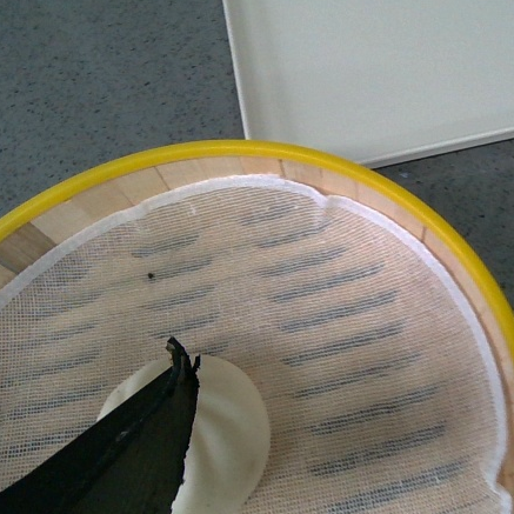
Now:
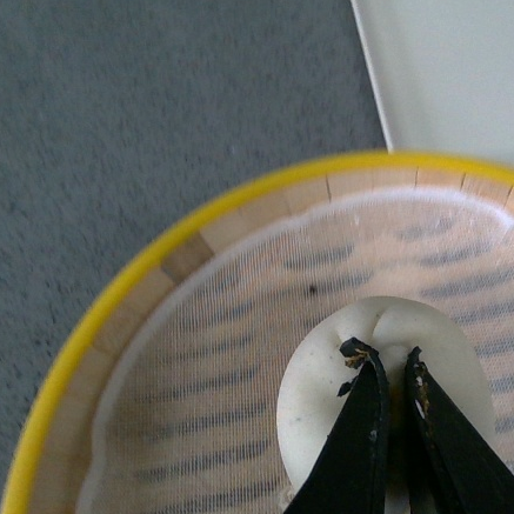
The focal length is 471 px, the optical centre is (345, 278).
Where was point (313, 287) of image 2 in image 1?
[151, 274]
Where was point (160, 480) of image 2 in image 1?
out of view
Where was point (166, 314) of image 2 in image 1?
[3, 305]
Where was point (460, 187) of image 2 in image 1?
[281, 173]
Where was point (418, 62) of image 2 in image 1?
[286, 65]
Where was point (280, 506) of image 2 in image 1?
hidden
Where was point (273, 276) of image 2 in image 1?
[115, 266]
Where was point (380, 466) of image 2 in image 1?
on the gripper
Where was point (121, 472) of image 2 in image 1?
out of view
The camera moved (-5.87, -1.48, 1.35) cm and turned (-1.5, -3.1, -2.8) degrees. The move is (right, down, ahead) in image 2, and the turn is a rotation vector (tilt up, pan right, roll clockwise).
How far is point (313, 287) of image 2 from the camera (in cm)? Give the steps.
In image 1: (151, 274)
Lens distortion: small
Corrected for the turn = (151, 274) rotated by (1.5, 3.1, 2.8) degrees = (181, 253)
Disparity in x = 181 - 313 = -132 px
Pixels from centre = 181 - 345 = -164 px
Depth = (focal length * move right - pixels from centre * move ahead) / disparity = (471 * (-5.87) - (-164) * 1.35) / (-132) = (-2764.77 - (-221.4)) / (-132) = -2543.37 / (-132) = 19.3 cm
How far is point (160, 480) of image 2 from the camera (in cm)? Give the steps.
In image 1: out of view, so can't triangulate
Estimated depth: about 16.2 cm
